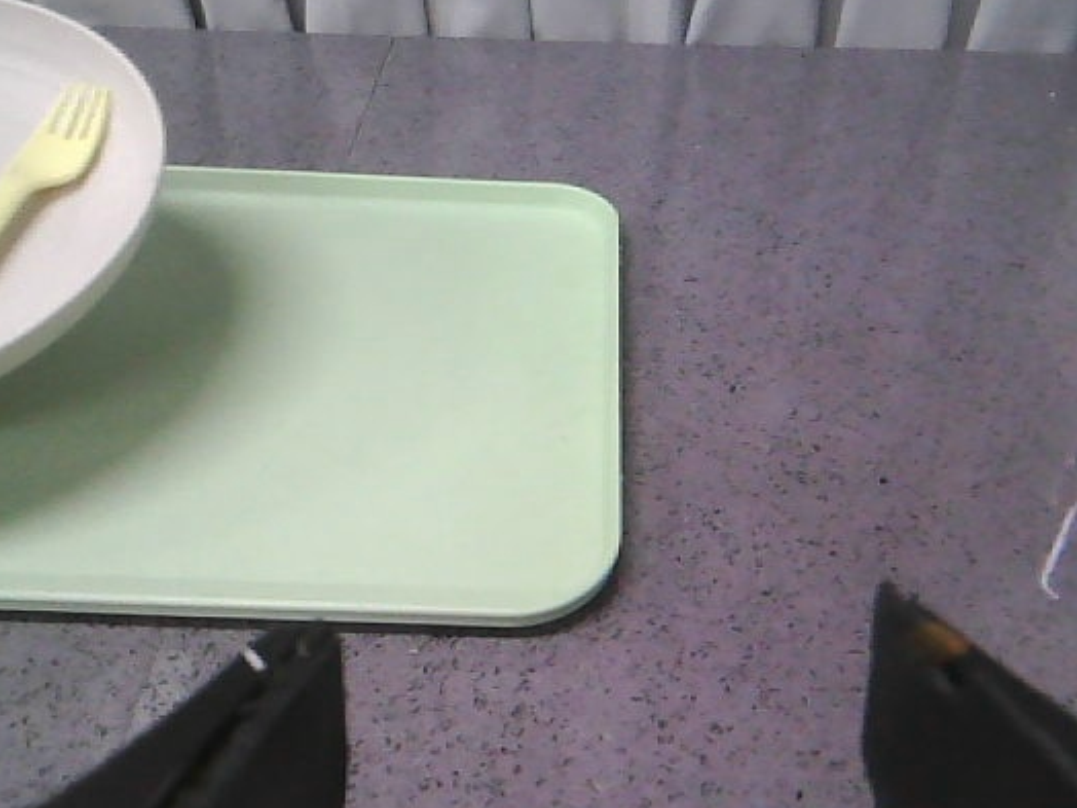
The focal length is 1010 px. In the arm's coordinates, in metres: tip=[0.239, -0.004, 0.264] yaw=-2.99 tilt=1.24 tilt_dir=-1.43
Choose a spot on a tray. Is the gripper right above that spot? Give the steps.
Tray: at (331, 406)
Going straight down, the gripper lands: below the image
Gap right in the image: about -0.097 m
Gap up in the image: about 0.225 m
Image right, in the arm's axes = (cos(yaw), sin(yaw)) = (cos(-2.99), sin(-2.99)) = (-0.989, -0.151)
Image up, in the arm's axes = (-sin(yaw), cos(yaw)) = (0.151, -0.989)
Move = gap right * image right + gap up * image up = -0.097 * (-0.989, -0.151) + 0.225 * (0.151, -0.989) = (0.130, -0.208) m
Target = tip + move = (0.239, -0.004) + (0.130, -0.208) = (0.369, -0.212) m
Distance to move = sqrt(0.130^2 + (-0.208)^2) = 0.245 m
Lined up (within 0.02 m)? 0.245 >= 0.02, so no
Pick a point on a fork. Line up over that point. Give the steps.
Fork: at (58, 153)
Going straight down, the gripper lands: below the image
Gap right in the image: about -0.207 m
Gap up in the image: about 0.304 m
Image right, in the arm's axes = (cos(yaw), sin(yaw)) = (cos(-2.99), sin(-2.99)) = (-0.989, -0.151)
Image up, in the arm's axes = (-sin(yaw), cos(yaw)) = (0.151, -0.989)
Move = gap right * image right + gap up * image up = -0.207 * (-0.989, -0.151) + 0.304 * (0.151, -0.989) = (0.251, -0.269) m
Target = tip + move = (0.239, -0.004) + (0.251, -0.269) = (0.490, -0.273) m
Distance to move = sqrt(0.251^2 + (-0.269)^2) = 0.368 m
Lined up already (within 0.02 m)? 0.368 >= 0.02, so no
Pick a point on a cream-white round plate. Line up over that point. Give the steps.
Cream-white round plate: at (3, 54)
Going straight down, the gripper lands: below the image
Gap right in the image: about -0.240 m
Gap up in the image: about 0.349 m
Image right, in the arm's axes = (cos(yaw), sin(yaw)) = (cos(-2.99), sin(-2.99)) = (-0.989, -0.151)
Image up, in the arm's axes = (-sin(yaw), cos(yaw)) = (0.151, -0.989)
Move = gap right * image right + gap up * image up = -0.240 * (-0.989, -0.151) + 0.349 * (0.151, -0.989) = (0.290, -0.309) m
Target = tip + move = (0.239, -0.004) + (0.290, -0.309) = (0.529, -0.313) m
Distance to move = sqrt(0.290^2 + (-0.309)^2) = 0.424 m
Lined up already (within 0.02 m)? 0.424 >= 0.02, so no
